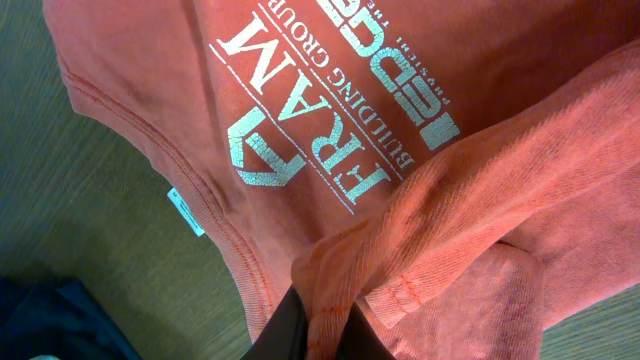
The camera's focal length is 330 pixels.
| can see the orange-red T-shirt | yes |
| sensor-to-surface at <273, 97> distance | 15.2 centimetres |
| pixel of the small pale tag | <185, 212> |
